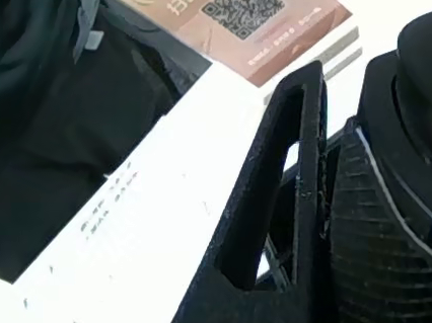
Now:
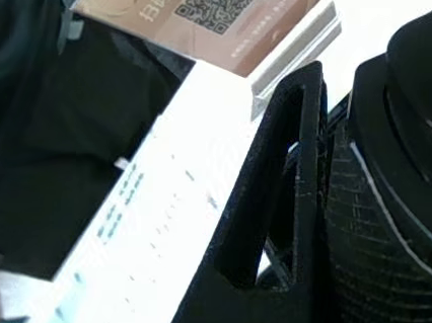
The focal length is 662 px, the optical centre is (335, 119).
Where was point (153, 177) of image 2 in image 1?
[148, 177]
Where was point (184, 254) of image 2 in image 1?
[169, 258]
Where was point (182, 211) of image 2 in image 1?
[173, 214]
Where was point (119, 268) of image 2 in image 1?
[97, 266]
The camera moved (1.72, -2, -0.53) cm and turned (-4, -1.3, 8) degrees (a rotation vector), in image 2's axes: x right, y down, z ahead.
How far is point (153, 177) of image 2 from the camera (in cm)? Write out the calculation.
In image 1: (148, 177)
Lens distortion: small
Corrected for the turn = (148, 177) rotated by (4, 1.3, -8) degrees = (172, 155)
Shift in y = 155 − 177 = -22 px
Pixels from centre = 155 − 119 = 36 px
Depth = (focal length × move down − pixels from centre × move ahead) / shift = (662 × (-2) − 36 × (-0.53)) / (-22) = (-1324 − (-19.08)) / (-22) = -1304.92 / (-22) = 59.3 cm
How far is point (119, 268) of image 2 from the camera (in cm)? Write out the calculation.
In image 1: (97, 266)
Lens distortion: small
Corrected for the turn = (97, 266) rotated by (4, 1.3, -8) degrees = (136, 247)
Shift in y = 247 − 268 = -21 px
Pixels from centre = 247 − 119 = 128 px
Depth = (focal length × move down − pixels from centre × move ahead) / shift = (662 × (-2) − 128 × (-0.53)) / (-21) = (-1324 − (-67.84)) / (-21) = -1256.16 / (-21) = 59.8 cm
